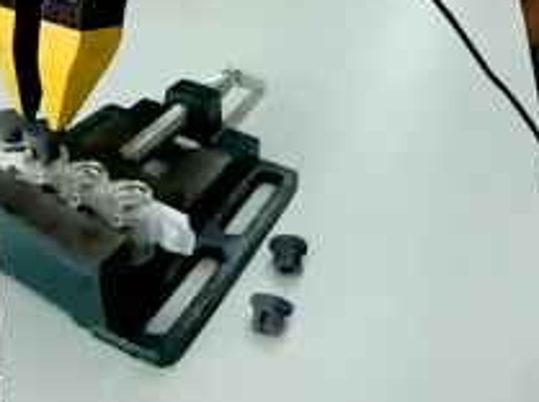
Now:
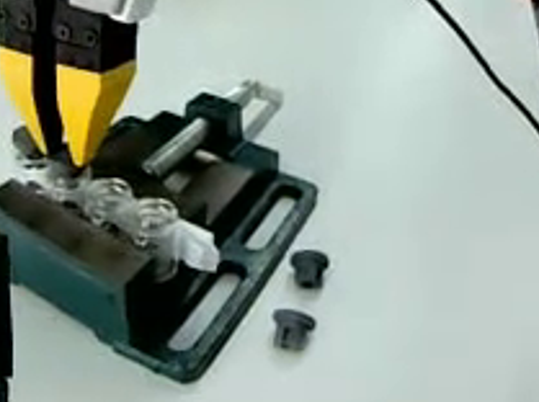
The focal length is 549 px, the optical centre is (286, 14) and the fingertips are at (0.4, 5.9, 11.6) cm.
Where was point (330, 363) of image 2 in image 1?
[311, 350]
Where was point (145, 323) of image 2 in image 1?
[121, 305]
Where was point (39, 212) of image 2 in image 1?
[18, 197]
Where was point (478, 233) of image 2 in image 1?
[462, 220]
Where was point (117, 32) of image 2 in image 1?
out of view
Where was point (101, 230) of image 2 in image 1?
[78, 213]
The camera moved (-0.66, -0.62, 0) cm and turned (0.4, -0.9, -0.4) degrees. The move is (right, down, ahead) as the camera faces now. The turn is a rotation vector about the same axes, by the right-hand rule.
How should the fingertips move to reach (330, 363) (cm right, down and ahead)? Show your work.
Match in image 1: (311, 350)
Lens distortion: too large to triangulate
Depth ≈ 20.0 cm
Right of the camera ≈ 1.9 cm
Down from the camera ≈ 15.0 cm
Offset = (right, down, depth) − fingertips = (1.9, 15.0, 20.0) − (0.4, 5.9, 11.6) = (1.5, 9.1, 8.4) cm
Between the fingers? no
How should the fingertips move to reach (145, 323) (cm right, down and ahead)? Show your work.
Match in image 1: (121, 305)
Lens distortion: too large to triangulate
Depth ≈ 19.1 cm
Right of the camera ≈ -5.7 cm
Down from the camera ≈ 12.5 cm
Offset = (right, down, depth) − fingertips = (-5.7, 12.5, 19.1) − (0.4, 5.9, 11.6) = (-6.1, 6.6, 7.5) cm
Between the fingers? no
